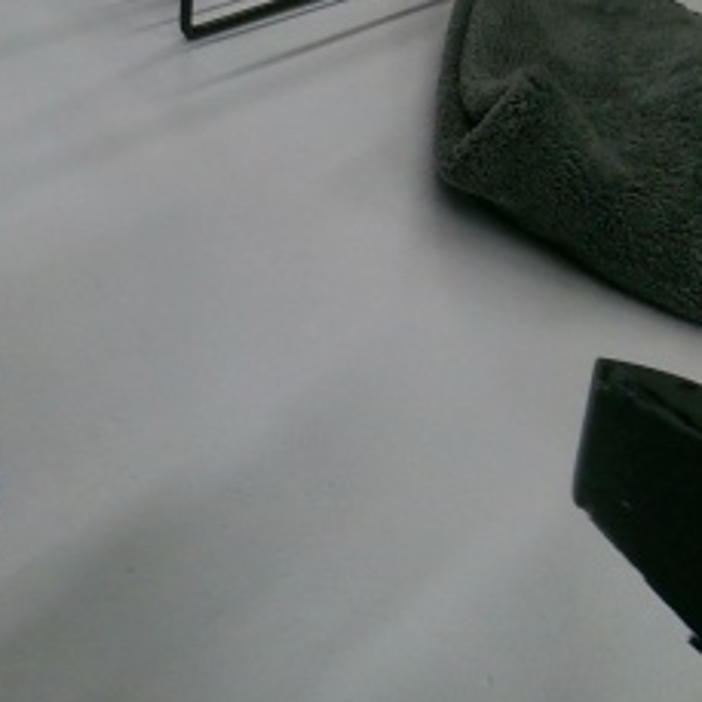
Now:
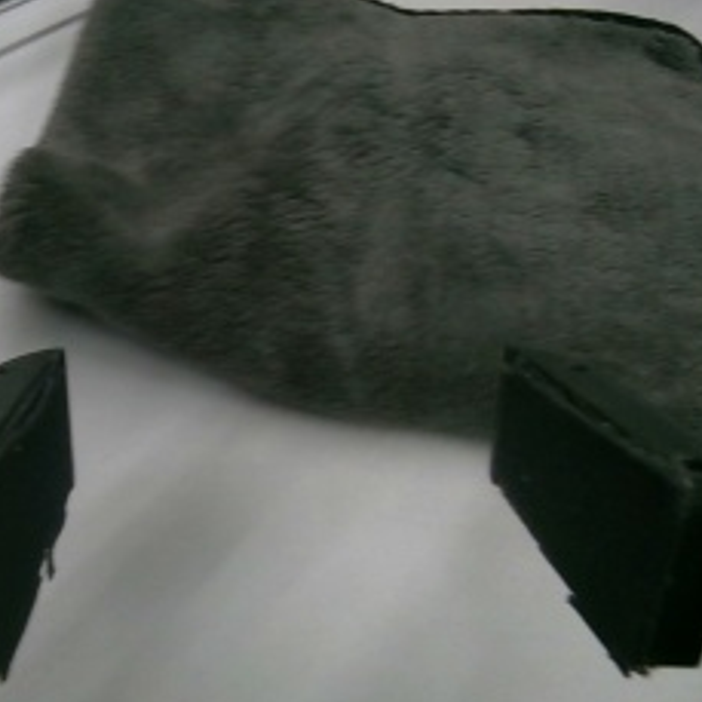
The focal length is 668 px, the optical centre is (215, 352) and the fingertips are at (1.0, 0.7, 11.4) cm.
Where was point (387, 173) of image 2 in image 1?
out of view
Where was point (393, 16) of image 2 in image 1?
out of view
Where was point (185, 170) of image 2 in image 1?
[592, 118]
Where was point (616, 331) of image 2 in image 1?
out of view
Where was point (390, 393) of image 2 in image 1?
out of view
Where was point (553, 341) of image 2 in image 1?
out of view
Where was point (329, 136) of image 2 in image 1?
out of view
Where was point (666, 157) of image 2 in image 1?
out of view
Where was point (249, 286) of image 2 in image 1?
[694, 200]
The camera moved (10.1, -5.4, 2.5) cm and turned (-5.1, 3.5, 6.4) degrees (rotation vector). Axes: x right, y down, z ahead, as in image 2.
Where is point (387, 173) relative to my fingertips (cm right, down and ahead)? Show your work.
Match in image 1: out of view, so can't triangulate
Estimated depth ≈ 17.7 cm
Right of the camera = (x − centre x) × depth / focal length = (387 − 215) × 17.7 / 668 = 4.6 cm
Down from the camera = (y − centre y) × depth / focal length = (173 − 352) × 17.7 / 668 = -4.7 cm
From the fingertips = (right, down, depth) − fingertips = (4.6, -4.7, 17.7) − (1.0, 0.7, 11.4) = (3.6, -5.4, 6.3) cm
Would the fingertips close on that exact spot? no
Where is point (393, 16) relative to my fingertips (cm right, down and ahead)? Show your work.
Match in image 1: out of view, so can't triangulate
Estimated depth ≈ 22.2 cm
Right of the camera ≈ 6.0 cm
Down from the camera ≈ -11.3 cm
From the fingertips = (right, down, depth) − fingertips = (6.0, -11.3, 22.2) − (1.0, 0.7, 11.4) = (5.0, -12.0, 10.8) cm
Would the fingertips close on that exact spot? no
